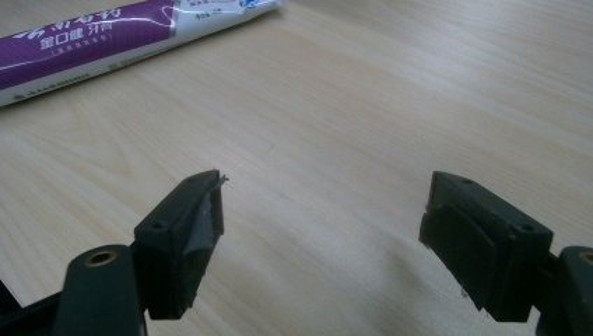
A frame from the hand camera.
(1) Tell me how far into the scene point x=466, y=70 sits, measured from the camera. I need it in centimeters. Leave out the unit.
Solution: 17.1
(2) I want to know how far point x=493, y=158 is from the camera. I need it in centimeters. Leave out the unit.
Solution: 14.2
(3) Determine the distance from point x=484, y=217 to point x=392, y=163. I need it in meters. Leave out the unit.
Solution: 0.075
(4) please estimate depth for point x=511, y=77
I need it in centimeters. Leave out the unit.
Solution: 16.7
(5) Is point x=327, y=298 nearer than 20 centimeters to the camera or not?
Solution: Yes
